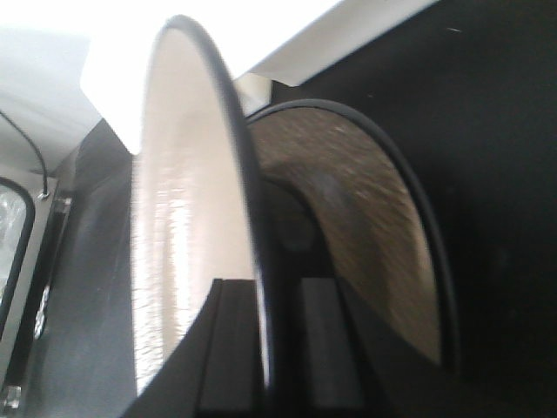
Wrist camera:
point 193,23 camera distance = 5.8 inches
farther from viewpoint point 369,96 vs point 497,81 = point 369,96
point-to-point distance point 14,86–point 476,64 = 33.7 inches
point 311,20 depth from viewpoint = 8.4 inches
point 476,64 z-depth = 8.1 inches
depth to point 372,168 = 6.0 inches
